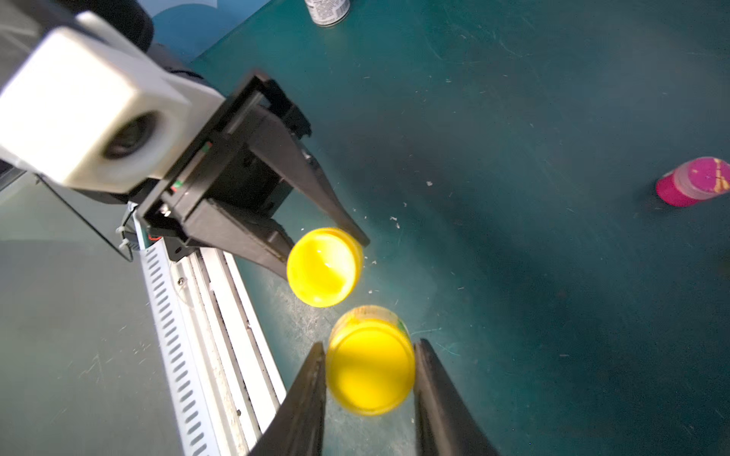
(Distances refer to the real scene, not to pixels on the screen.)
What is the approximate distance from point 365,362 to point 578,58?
0.428 meters

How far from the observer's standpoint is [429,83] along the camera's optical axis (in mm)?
364

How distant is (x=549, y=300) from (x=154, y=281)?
1.637 ft

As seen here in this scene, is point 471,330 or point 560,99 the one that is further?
point 560,99

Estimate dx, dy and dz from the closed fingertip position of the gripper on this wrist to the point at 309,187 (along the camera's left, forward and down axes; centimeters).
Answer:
(3.1, 4.3, -6.4)

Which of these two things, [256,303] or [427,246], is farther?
[256,303]

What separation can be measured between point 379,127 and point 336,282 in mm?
292

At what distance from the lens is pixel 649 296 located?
0.774ft

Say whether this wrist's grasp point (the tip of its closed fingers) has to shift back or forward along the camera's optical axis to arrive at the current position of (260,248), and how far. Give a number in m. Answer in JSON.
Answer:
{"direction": "forward", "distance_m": 0.043}

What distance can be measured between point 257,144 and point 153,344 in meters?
0.357

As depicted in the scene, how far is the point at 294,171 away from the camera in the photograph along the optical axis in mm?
138

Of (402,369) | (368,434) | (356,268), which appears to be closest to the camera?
(402,369)

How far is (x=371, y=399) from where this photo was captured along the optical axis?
0.284 ft

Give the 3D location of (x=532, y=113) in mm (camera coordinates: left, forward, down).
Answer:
(-206, 316, -114)

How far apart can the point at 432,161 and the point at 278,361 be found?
29.1 centimetres

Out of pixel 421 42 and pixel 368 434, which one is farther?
pixel 421 42

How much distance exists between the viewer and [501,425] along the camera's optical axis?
23.1 cm

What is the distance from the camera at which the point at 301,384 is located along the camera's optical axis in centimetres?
7.3

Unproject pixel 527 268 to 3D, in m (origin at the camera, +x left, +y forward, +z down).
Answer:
(-0.168, 0.265, 0.054)

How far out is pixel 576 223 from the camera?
26.8cm

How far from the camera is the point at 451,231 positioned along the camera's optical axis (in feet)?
0.966

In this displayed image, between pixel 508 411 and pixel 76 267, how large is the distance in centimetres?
62.5

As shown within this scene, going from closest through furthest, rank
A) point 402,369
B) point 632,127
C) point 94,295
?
point 402,369
point 632,127
point 94,295

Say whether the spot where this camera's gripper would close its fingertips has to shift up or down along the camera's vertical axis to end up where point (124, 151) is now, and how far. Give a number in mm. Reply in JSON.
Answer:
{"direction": "up", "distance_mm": 68}

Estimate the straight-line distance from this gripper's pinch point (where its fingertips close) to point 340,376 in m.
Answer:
0.013

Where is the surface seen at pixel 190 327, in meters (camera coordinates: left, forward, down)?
(0.229, 0.333, 0.139)

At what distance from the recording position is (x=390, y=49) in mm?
401
